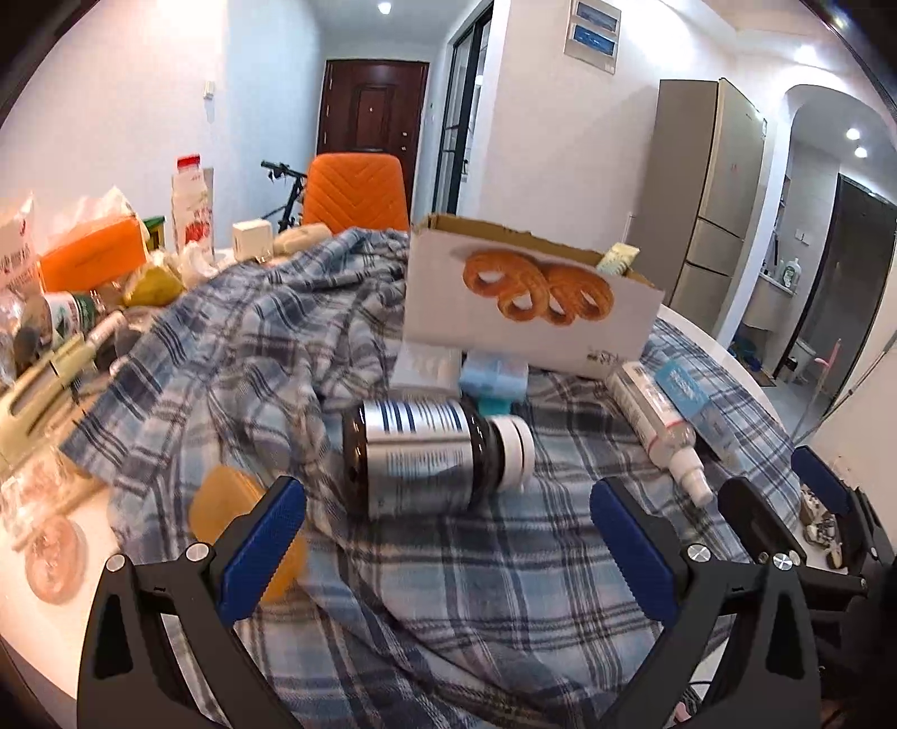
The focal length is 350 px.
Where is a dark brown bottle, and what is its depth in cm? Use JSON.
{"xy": [432, 457], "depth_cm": 13.4}
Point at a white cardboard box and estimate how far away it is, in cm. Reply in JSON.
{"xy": [527, 303], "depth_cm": 25.5}
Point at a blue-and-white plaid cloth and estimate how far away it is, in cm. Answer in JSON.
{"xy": [236, 359], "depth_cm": 22.3}
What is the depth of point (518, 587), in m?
0.131
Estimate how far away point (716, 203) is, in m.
1.144
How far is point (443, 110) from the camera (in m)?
2.531
